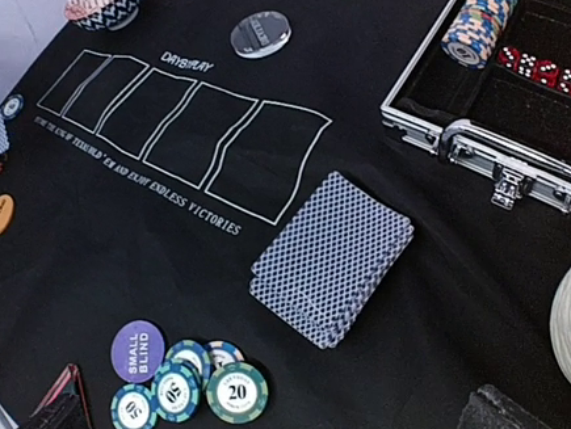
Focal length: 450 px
Question: I'm wondering how far point (17, 314) is from point (454, 163). Measure in mm.
Answer: roughly 384 millimetres

Question: How much distance separates the camera from point (454, 163)? Measure in mm.
Answer: roughly 295 millimetres

Question: Distance of point (93, 67) from the lens? Measure in mm.
Answer: roughly 477 millimetres

Question: Depth comparison between point (32, 15) and point (116, 9): which is farther?
Answer: point (32, 15)

